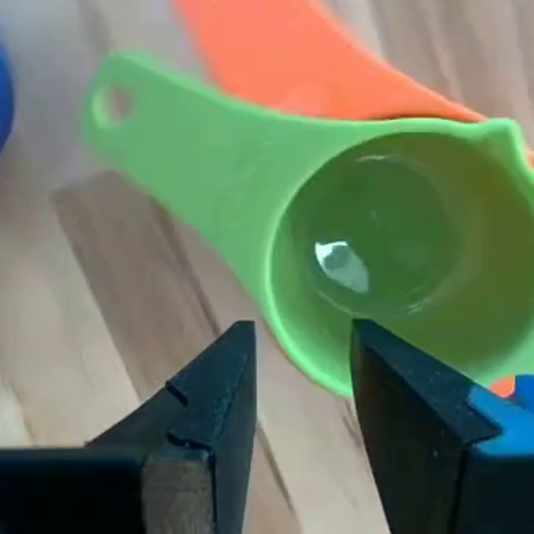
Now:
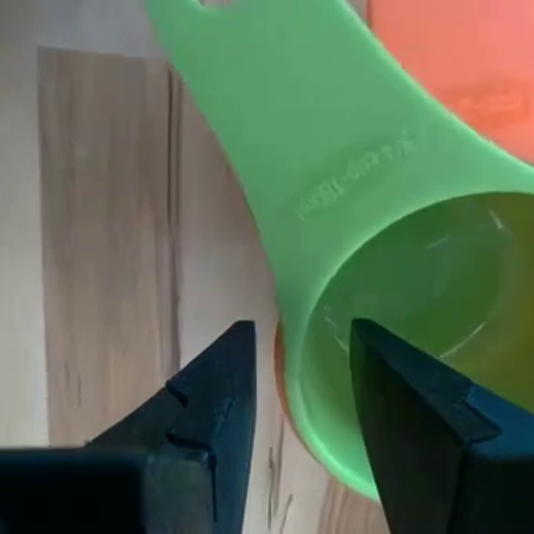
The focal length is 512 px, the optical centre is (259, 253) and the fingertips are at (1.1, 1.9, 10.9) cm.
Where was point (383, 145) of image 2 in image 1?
[254, 155]
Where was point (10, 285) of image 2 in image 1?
[97, 368]
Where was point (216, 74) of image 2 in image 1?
[145, 158]
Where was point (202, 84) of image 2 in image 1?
[136, 169]
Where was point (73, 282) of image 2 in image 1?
[140, 349]
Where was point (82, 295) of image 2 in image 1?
[150, 355]
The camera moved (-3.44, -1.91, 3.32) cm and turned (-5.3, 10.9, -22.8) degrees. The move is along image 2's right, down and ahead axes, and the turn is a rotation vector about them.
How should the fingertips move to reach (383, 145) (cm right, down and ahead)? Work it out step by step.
Match in image 1: (254, 155)
Lens distortion: small
Without the rotation = (254, 155) rotated by (5.3, -10.9, 22.8) degrees = (206, 91)
Disparity in x = 206 - 383 = -177 px
Pixels from centre = 206 - 259 = -53 px
Depth = (focal length * move right - pixels from centre * move ahead) / disparity = (512 * (-3.44) - (-53) * 3.32) / (-177) = (-1761.28 - (-175.96)) / (-177) = -1585.32 / (-177) = 9.0 cm
Right of the camera = (x - centre x) * depth / focal length = (383 - 259) * 9.0 / 512 = 2.2 cm
Down from the camera = (y - centre y) * depth / focal length = (145 - 253) * 9.0 / 512 = -1.9 cm
From the fingertips = (right, down, depth) - fingertips = (2.2, -1.9, 9.0) - (1.1, 1.9, 10.9) = (1.1, -3.8, -1.9) cm
Between the fingers? no
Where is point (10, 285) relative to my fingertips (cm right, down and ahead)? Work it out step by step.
Match in image 1: (97, 368)
Lens distortion: small
Without the rotation = (97, 368) rotated by (5.3, -10.9, 22.8) degrees = (-40, 231)
Disparity in y = 231 - 285 = -54 px
Pixels from centre = 231 - 253 = -22 px
Depth = (focal length * move down - pixels from centre * move ahead) / disparity = (512 * (-1.91) - (-22) * 3.32) / (-54) = (-977.92 - (-73.04)) / (-54) = -904.88 / (-54) = 16.8 cm
Right of the camera = (x - centre x) * depth / focal length = (10 - 259) * 16.8 / 512 = -8.2 cm
Down from the camera = (y - centre y) * depth / focal length = (285 - 253) * 16.8 / 512 = 1.1 cm
From the fingertips = (right, down, depth) - fingertips = (-8.2, 1.1, 16.8) - (1.1, 1.9, 10.9) = (-9.3, -0.8, 5.9) cm
Between the fingers? no
